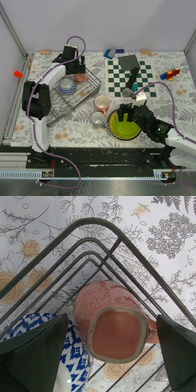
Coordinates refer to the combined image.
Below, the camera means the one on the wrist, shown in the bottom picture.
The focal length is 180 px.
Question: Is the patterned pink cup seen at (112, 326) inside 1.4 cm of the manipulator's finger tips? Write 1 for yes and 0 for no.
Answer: 0

